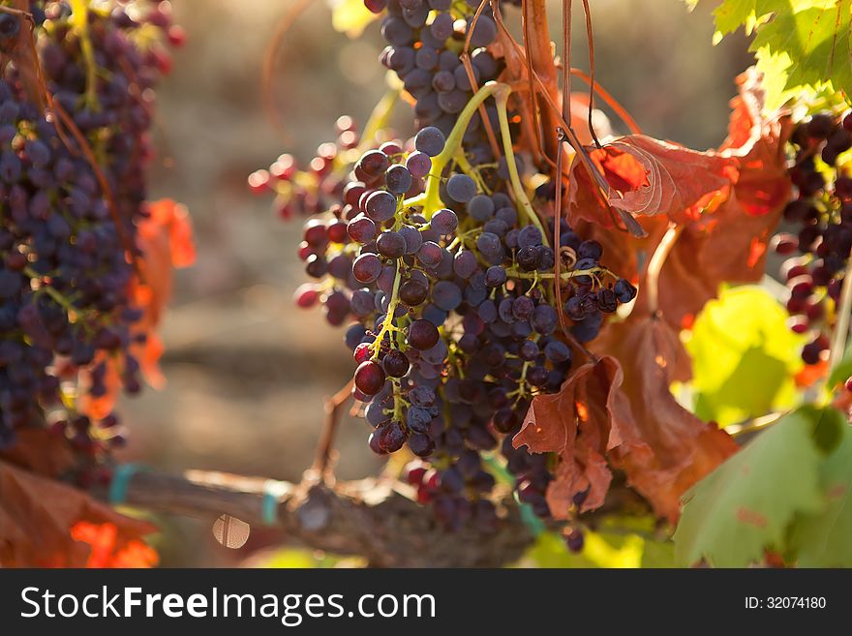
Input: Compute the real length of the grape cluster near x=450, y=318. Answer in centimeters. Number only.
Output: 15.7
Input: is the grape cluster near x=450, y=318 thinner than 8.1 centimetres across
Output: no
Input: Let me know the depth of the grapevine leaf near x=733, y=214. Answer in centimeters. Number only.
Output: 59.6
